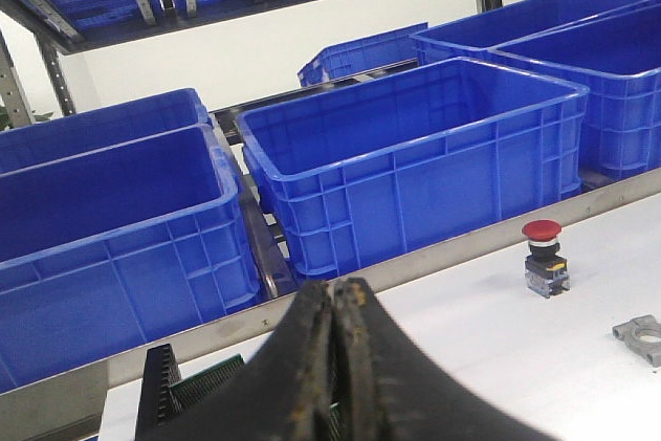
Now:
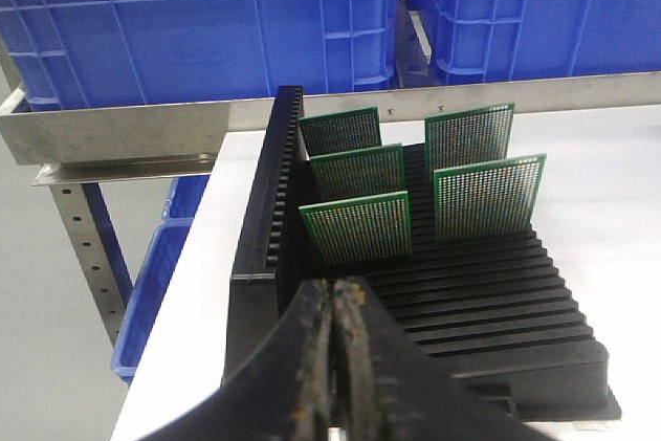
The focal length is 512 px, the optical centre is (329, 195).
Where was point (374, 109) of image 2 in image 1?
[238, 355]
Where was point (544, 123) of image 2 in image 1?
[398, 297]
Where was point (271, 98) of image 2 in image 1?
[147, 345]
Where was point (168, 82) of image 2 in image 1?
[38, 358]
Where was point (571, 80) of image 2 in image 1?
[408, 255]
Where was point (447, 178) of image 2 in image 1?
hidden
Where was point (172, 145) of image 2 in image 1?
[52, 418]
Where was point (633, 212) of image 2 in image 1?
[482, 375]
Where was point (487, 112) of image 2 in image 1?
hidden
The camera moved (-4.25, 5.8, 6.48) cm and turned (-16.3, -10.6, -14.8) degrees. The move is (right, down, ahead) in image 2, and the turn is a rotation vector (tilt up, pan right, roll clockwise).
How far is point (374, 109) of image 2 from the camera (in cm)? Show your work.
In image 1: (238, 355)
Lens distortion: small
Without the rotation = (238, 355) rotated by (16.3, 10.6, 14.8) degrees = (318, 189)
Shift in y = 189 - 109 = 80 px
Pixels from centre = 189 - 195 = -6 px
Depth = (focal length × move down - pixels from centre × move ahead) / shift = (512 × 5.8 - (-6) × 6.48) / 80 = (2969.6 - (-38.88)) / 80 = 3008.48 / 80 = 37.6 cm
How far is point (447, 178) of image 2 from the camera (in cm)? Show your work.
In image 1: hidden, so can't triangulate
Estimated depth ≈ 28.9 cm
